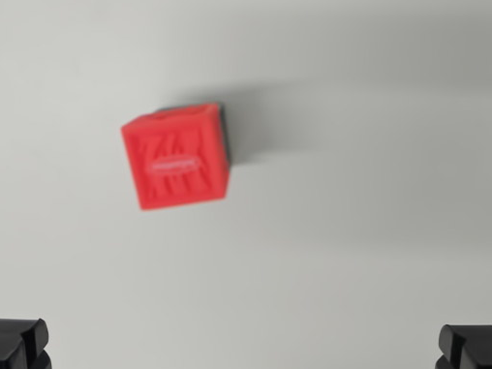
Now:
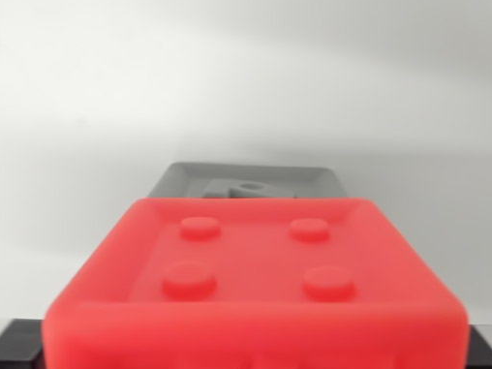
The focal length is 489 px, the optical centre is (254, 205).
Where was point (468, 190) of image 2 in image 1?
[279, 101]
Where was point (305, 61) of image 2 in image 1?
[200, 59]
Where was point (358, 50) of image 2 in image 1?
[220, 51]
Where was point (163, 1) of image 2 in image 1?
[140, 46]
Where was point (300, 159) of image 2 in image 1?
[207, 100]
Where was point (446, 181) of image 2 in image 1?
[269, 99]
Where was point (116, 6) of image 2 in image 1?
[123, 51]
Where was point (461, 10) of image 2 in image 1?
[256, 28]
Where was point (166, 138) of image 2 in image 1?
[151, 101]
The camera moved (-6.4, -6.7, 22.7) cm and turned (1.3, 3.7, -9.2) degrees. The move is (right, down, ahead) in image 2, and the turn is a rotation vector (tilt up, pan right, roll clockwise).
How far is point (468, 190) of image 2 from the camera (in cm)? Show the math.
Match in image 1: (279, 101)
Lens distortion: small
Without the rotation = (279, 101) rotated by (-1.3, -3.7, 9.2) degrees = (263, 115)
Parallax in x = 263 - 468 = -205 px
Pixels from centre = 263 - 254 = 9 px
Depth = (focal length × move right - pixels from centre × move ahead) / parallax = (489 × (-6.4) - 9 × 22.7) / (-205) = (-3129.6 - 204.3) / (-205) = -3333.9 / (-205) = 16.3 cm
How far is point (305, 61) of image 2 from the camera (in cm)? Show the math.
Match in image 1: (200, 59)
Lens distortion: small
Without the rotation = (200, 59) rotated by (-1.3, -3.7, 9.2) degrees = (192, 61)
Parallax in x = 192 - 305 = -113 px
Pixels from centre = 192 - 254 = -62 px
Depth = (focal length × move right - pixels from centre × move ahead) / parallax = (489 × (-6.4) - (-62) × 22.7) / (-113) = (-3129.6 - (-1407.4)) / (-113) = -1722.2 / (-113) = 15.2 cm
